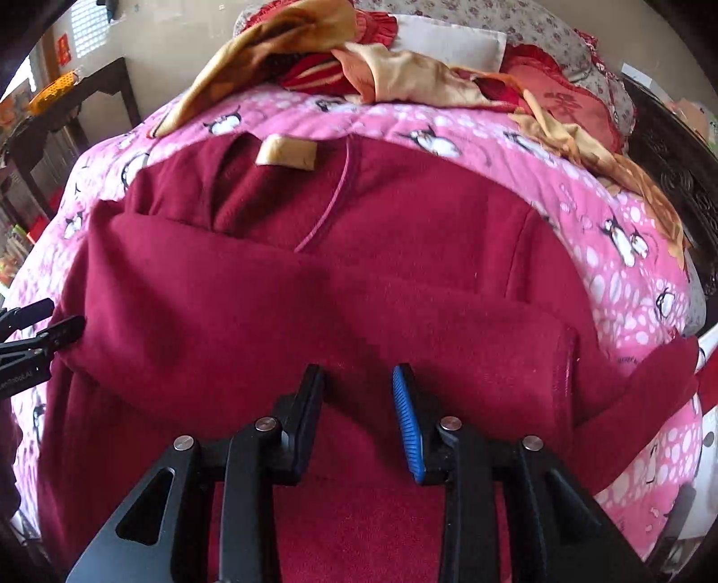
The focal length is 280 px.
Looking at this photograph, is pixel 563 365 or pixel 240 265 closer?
pixel 563 365

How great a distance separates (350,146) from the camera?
5.85 inches

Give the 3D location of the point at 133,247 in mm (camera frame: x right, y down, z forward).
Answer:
(-161, -38, 145)

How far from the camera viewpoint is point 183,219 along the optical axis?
15.6cm

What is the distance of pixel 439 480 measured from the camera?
0.063 meters

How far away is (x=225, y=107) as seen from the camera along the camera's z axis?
0.691 feet

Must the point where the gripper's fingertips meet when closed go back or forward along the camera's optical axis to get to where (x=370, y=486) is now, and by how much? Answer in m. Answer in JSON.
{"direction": "back", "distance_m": 0.024}

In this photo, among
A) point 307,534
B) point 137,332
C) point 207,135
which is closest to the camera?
point 307,534

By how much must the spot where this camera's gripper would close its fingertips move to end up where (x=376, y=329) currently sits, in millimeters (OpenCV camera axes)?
(7, -23, 0)

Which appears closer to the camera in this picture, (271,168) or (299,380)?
(299,380)

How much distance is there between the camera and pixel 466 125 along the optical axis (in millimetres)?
199

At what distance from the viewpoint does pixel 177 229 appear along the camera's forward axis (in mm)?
144

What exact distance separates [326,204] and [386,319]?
0.076 metres

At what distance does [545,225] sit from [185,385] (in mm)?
216

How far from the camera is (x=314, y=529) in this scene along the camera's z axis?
93 millimetres

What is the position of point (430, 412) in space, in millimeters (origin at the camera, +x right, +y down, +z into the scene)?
(23, 37, 84)

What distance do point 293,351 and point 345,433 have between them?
4.6 cm

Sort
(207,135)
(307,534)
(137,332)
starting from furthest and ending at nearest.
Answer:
(207,135) > (137,332) > (307,534)

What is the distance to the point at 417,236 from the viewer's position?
14.1 cm

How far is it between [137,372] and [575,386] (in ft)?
0.775

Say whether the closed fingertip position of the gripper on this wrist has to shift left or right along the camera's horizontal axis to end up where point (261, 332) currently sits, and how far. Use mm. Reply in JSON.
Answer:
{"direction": "left", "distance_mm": 50}

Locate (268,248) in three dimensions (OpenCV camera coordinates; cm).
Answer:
(-5.2, -3.0, 14.9)

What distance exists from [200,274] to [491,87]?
40.2 cm

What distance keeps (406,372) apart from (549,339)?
2.86 inches

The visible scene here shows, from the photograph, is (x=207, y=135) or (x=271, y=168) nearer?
(x=271, y=168)

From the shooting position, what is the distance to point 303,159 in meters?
0.153

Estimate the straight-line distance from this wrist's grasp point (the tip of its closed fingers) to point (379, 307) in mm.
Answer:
35
